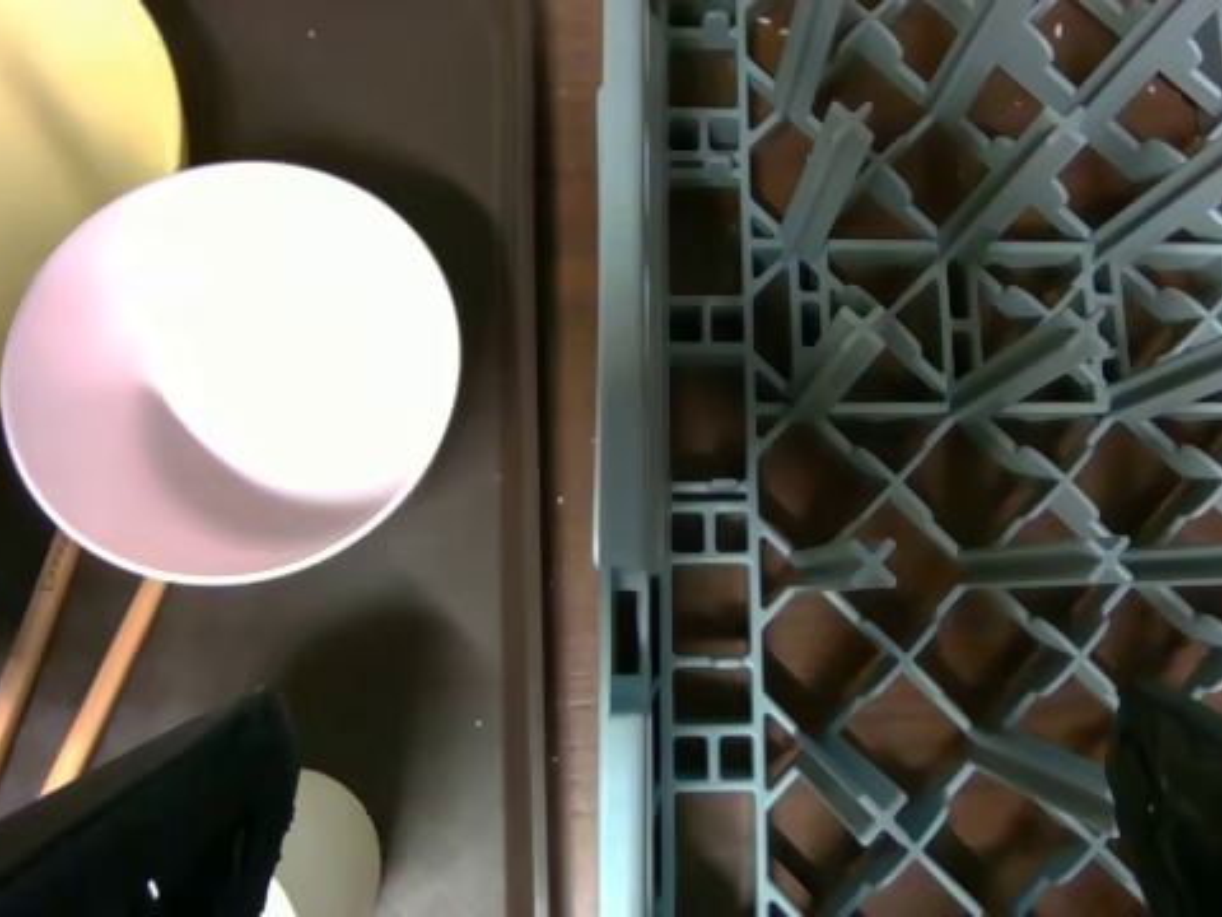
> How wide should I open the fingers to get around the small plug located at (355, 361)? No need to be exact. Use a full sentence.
I don't see a small plug.
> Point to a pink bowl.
(230, 370)
